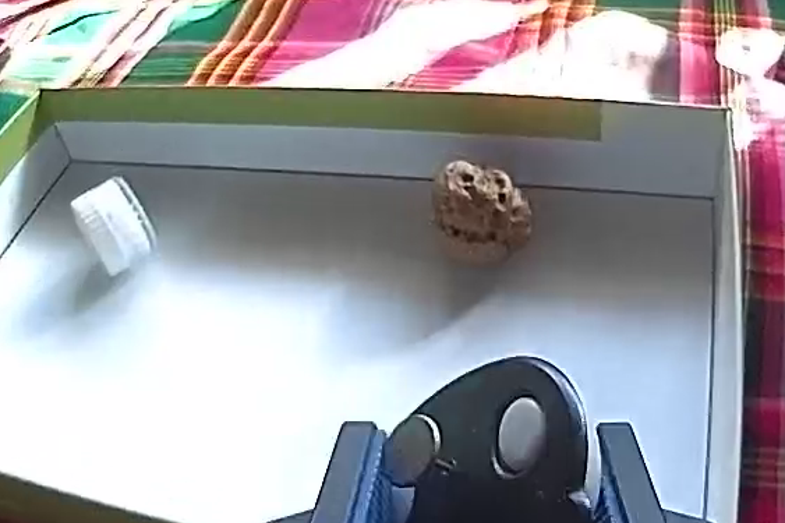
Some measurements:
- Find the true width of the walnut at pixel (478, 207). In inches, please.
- 1.0 inches
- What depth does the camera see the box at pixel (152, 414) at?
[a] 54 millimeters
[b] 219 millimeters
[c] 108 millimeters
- [b]
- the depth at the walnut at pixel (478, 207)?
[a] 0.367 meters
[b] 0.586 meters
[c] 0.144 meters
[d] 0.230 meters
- [d]
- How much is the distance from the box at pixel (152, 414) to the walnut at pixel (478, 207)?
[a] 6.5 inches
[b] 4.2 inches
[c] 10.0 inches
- [b]
